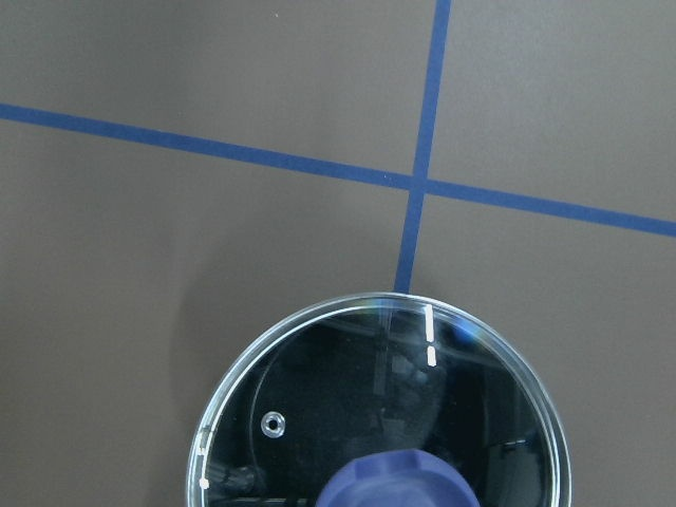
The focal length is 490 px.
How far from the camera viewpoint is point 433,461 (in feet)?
0.58

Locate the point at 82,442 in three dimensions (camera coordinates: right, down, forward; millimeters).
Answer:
(-159, 117, 305)

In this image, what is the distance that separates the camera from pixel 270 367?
27.8cm

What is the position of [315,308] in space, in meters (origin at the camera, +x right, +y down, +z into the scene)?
(-0.011, 0.026, 0.236)

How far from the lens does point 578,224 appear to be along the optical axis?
0.33 m

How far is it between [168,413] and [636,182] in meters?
0.34

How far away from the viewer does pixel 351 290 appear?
0.32m

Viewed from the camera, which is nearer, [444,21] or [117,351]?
[117,351]

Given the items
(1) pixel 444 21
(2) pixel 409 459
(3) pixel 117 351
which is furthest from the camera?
(1) pixel 444 21

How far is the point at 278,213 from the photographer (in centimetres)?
31.8

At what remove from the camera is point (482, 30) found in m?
0.33

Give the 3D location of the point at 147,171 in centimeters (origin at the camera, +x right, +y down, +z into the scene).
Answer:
(-12.3, -5.4, 31.7)

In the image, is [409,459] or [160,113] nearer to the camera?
[409,459]

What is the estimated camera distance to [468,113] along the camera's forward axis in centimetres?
32.7

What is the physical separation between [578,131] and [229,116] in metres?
0.23

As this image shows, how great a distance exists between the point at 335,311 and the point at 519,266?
147mm

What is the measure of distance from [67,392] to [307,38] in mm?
275

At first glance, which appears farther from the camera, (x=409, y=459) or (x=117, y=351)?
(x=117, y=351)

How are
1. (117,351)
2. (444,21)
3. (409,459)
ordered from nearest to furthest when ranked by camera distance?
1. (409,459)
2. (117,351)
3. (444,21)

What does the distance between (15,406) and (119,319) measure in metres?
0.08

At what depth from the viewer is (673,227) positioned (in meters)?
0.33

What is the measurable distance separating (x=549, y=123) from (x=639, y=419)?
20.4 cm

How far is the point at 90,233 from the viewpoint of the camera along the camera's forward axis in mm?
313
